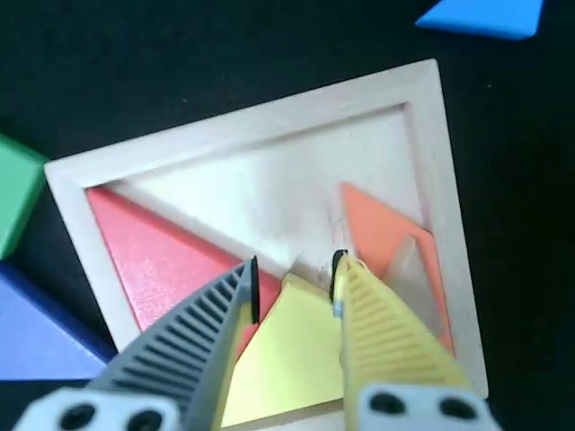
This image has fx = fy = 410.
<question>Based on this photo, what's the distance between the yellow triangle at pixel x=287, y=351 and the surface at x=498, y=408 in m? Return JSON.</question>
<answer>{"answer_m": 0.086}</answer>
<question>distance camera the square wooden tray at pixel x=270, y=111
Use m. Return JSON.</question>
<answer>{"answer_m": 0.122}</answer>
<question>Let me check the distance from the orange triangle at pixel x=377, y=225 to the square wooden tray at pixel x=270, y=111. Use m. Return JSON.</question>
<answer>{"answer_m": 0.052}</answer>
